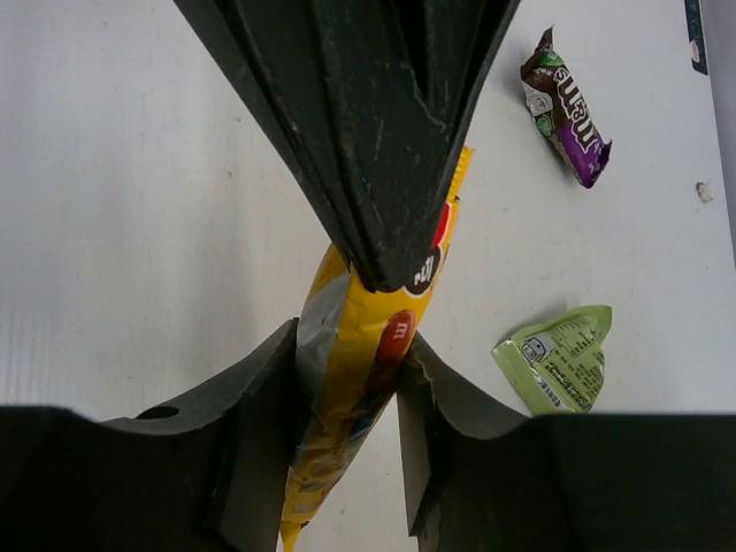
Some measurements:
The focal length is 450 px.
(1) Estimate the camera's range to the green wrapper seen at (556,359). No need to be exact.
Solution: The range from the camera to the green wrapper seen at (556,359) is 0.33 m.
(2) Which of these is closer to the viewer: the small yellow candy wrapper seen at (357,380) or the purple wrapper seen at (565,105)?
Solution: For the small yellow candy wrapper seen at (357,380) versus the purple wrapper seen at (565,105), closer to the camera is the small yellow candy wrapper.
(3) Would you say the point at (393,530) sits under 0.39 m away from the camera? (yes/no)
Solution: yes
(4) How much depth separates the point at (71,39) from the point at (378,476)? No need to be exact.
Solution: The front-to-back separation from the point at (71,39) back to the point at (378,476) is 0.05 m.
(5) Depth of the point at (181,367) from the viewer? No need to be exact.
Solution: The camera is separated from the point at (181,367) by 0.23 m.
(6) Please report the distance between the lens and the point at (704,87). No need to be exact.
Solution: The depth of the point at (704,87) is 0.53 m.
